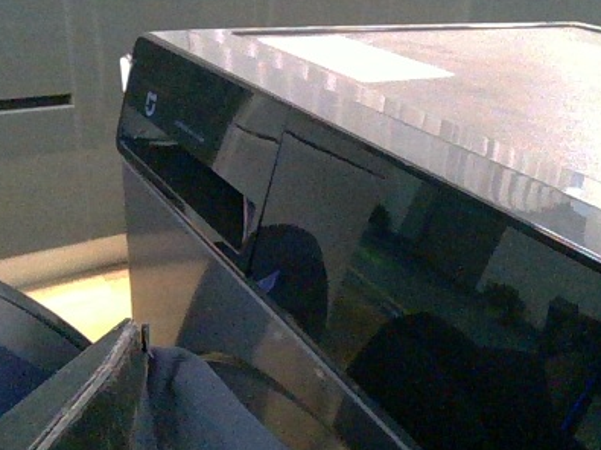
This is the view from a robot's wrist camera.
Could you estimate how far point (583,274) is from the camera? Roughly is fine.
~17 centimetres

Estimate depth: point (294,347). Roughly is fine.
~31 centimetres

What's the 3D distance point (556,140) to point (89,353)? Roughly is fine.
~24 centimetres

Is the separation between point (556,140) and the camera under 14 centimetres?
no

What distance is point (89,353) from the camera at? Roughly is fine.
~9 centimetres

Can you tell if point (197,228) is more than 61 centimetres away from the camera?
no

